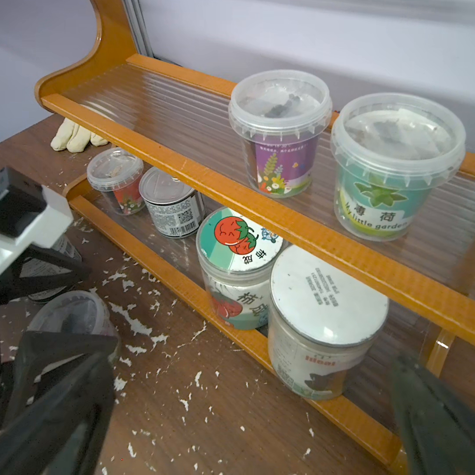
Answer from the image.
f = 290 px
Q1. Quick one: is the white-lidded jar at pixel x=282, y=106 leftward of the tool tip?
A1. no

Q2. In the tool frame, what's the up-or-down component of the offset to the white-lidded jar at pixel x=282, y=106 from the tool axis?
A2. 5.6 cm up

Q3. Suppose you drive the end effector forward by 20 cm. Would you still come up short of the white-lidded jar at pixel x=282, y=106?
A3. no

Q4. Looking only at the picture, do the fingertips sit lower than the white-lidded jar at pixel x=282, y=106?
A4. yes

